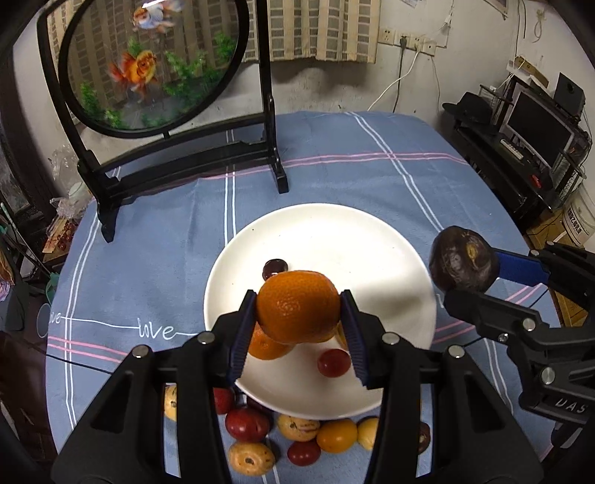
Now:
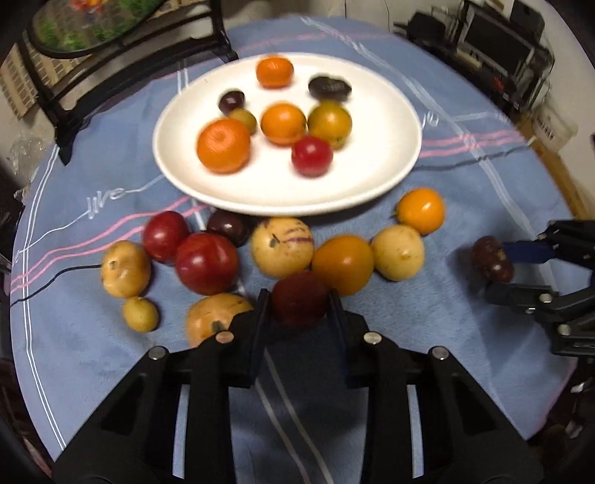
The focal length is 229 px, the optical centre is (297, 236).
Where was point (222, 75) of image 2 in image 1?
[268, 223]
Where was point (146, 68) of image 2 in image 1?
[194, 165]
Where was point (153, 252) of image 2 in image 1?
hidden
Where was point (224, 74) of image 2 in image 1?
[270, 222]
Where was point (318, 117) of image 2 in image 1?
hidden
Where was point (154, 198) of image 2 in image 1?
hidden
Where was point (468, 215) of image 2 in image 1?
hidden
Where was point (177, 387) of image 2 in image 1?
on the gripper
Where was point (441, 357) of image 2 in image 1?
on the gripper
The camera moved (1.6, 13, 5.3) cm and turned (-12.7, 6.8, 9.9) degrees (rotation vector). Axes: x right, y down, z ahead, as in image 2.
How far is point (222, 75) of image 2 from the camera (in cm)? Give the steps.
In image 1: (268, 223)
Lens distortion: too large to triangulate
Depth by eye ≈ 22.2 cm
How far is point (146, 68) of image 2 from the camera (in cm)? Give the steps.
In image 1: (194, 165)
Lens distortion: too large to triangulate
Depth by eye ≈ 24.7 cm
